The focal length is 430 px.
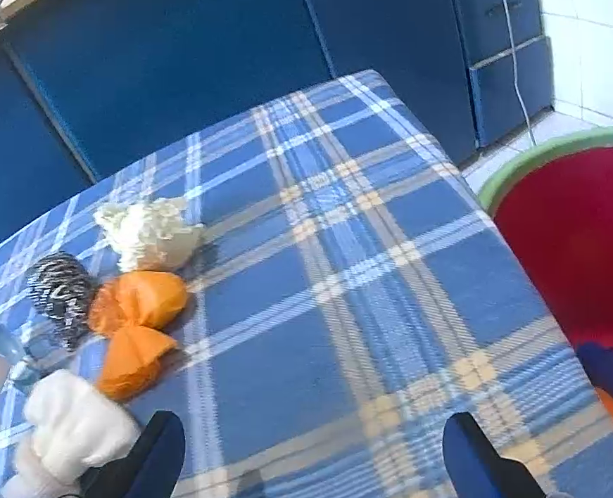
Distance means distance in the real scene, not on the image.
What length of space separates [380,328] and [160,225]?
0.12 metres

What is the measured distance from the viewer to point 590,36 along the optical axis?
3.060 ft

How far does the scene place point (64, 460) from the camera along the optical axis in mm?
144

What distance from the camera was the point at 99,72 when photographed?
567 millimetres

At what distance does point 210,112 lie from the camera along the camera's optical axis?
27.51 inches

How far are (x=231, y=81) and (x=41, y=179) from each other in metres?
0.35

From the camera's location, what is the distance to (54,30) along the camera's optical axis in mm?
497

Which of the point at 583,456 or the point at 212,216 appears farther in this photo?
the point at 212,216

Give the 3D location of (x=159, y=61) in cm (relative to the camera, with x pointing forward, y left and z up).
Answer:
(61.2, 23.0, 30.2)

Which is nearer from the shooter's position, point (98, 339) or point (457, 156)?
point (98, 339)

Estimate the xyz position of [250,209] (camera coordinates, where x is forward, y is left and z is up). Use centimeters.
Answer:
(26.6, 3.4, 2.4)

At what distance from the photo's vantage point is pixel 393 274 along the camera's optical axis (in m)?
0.18

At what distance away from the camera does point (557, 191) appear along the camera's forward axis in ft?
0.87

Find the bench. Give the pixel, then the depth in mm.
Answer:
(321,276), 200 mm

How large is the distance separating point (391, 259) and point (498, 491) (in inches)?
5.12

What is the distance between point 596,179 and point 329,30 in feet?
2.04

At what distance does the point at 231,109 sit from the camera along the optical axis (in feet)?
2.34

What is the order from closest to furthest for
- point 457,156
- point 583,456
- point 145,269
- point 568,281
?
1. point 583,456
2. point 145,269
3. point 568,281
4. point 457,156
